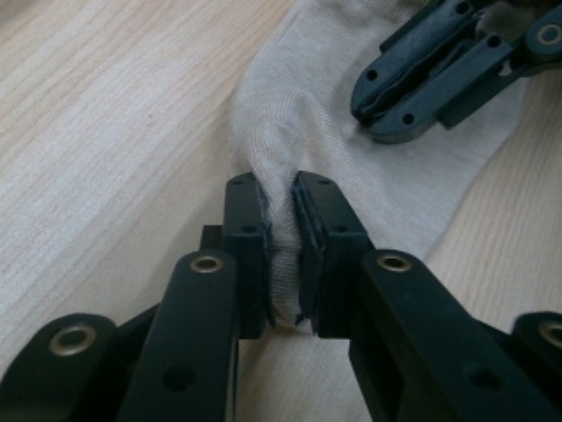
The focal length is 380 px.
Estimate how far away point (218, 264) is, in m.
0.07
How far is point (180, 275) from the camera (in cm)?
6.5
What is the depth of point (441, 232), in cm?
11.9
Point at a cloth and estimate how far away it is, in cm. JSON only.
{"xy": [295, 132], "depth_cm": 10.5}
